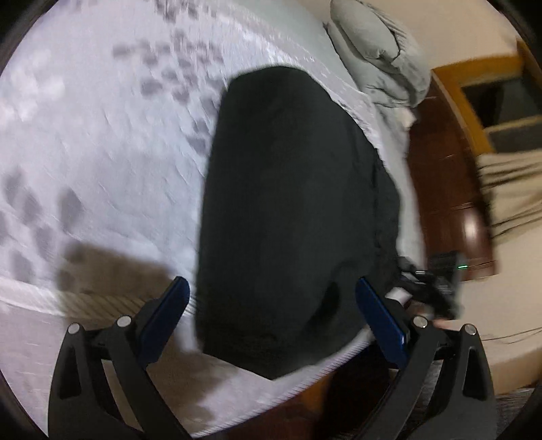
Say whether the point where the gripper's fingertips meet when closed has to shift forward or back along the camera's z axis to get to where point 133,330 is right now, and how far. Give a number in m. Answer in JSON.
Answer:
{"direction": "back", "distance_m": 0.071}

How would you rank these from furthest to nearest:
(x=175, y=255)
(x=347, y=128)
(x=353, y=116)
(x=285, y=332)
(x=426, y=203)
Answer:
1. (x=426, y=203)
2. (x=353, y=116)
3. (x=347, y=128)
4. (x=175, y=255)
5. (x=285, y=332)

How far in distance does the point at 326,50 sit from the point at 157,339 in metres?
1.028

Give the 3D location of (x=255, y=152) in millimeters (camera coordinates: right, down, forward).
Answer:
(-12, -49, 140)

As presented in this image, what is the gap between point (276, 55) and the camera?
0.335m

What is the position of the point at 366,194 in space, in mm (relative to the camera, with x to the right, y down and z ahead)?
(90, -27, 183)

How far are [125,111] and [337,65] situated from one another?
0.909m

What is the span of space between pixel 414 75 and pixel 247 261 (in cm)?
121.3

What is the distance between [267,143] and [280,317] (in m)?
0.115

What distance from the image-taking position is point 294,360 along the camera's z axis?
0.112m

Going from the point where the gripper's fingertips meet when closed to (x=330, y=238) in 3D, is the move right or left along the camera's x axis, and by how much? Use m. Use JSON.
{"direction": "right", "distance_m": 0.040}

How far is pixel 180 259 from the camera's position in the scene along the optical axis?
13.7 cm

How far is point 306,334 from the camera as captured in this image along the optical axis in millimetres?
119

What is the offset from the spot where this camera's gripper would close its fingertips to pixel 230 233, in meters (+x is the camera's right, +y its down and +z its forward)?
(-0.027, -0.028, 0.002)

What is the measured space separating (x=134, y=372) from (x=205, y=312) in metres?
0.093

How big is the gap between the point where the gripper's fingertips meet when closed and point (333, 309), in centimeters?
4.9

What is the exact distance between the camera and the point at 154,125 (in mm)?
135

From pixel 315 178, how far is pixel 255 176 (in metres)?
0.040

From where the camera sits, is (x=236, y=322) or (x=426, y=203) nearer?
(x=236, y=322)

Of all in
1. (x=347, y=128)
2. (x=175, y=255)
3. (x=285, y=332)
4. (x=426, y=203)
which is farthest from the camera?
(x=426, y=203)

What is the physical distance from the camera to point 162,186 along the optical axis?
0.444 ft

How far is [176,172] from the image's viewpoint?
0.145 m

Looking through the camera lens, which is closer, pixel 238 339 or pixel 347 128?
pixel 238 339

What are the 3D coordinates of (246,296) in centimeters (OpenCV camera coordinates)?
(-1.5, 4.5, 12.0)

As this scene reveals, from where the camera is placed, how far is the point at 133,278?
110 mm

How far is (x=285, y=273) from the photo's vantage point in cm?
12.0
